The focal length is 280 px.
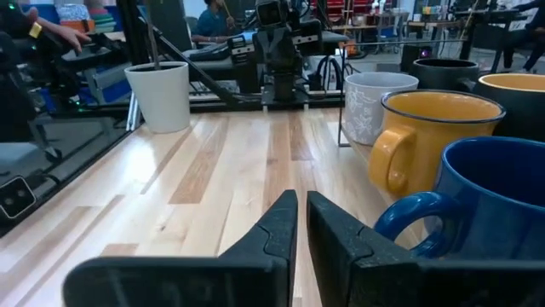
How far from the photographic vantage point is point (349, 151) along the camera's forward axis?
1.726 ft

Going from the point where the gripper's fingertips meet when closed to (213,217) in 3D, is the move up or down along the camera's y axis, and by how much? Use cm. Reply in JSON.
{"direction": "down", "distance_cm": 6.3}

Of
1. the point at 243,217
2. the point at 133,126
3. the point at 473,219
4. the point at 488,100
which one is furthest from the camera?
the point at 133,126

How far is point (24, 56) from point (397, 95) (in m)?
0.88

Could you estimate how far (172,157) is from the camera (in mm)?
538

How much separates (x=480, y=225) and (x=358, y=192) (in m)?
0.23

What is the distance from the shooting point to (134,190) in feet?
1.40

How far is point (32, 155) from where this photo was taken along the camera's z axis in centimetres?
53.7

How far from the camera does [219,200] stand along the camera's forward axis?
39.5 centimetres

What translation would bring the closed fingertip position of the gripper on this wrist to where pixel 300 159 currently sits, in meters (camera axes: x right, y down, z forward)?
(0.033, -0.010, 0.396)

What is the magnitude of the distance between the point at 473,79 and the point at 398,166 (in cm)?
21.8

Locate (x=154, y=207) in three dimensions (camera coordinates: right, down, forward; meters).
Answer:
(-0.171, 0.073, 0.383)

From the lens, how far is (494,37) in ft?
14.31

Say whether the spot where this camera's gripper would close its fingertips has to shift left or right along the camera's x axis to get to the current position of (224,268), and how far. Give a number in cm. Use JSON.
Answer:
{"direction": "left", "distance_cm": 1.7}

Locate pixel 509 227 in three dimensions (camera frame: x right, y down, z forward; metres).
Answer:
(0.140, 0.043, 0.164)

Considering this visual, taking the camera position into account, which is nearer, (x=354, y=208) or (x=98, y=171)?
(x=354, y=208)

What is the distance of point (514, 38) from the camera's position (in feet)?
13.96

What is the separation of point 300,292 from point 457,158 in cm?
18.5

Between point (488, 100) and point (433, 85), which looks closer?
point (488, 100)

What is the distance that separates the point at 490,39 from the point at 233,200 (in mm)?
5656

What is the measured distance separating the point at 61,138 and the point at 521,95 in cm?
83.9

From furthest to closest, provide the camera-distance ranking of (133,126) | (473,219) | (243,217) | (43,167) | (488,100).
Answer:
(133,126), (43,167), (243,217), (488,100), (473,219)

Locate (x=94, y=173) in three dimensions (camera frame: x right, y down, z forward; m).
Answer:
(-0.325, 0.033, 0.488)

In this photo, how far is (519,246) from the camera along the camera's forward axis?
164 mm

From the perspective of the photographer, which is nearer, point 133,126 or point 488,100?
point 488,100

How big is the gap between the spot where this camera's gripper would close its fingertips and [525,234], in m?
0.15

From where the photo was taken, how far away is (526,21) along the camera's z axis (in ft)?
13.73
